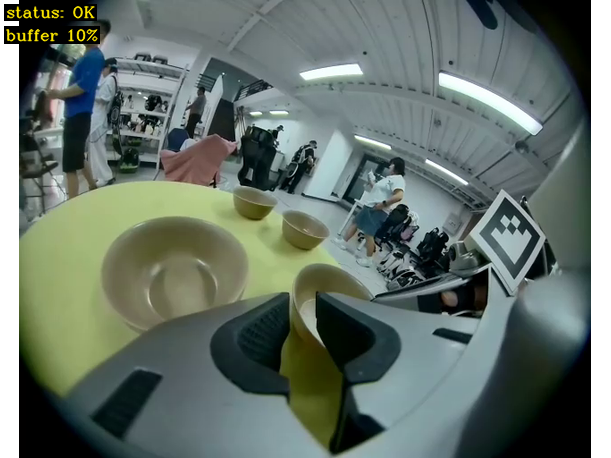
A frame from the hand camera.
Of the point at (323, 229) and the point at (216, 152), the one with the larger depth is the point at (216, 152).
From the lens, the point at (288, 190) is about 412 cm away.
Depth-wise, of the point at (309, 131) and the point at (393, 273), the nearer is the point at (393, 273).
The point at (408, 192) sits 407 cm from the camera.
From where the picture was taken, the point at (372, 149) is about 450 cm away.
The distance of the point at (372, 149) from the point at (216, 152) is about 539 cm.
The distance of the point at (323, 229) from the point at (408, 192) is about 541 cm.
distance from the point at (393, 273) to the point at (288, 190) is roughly 350 cm
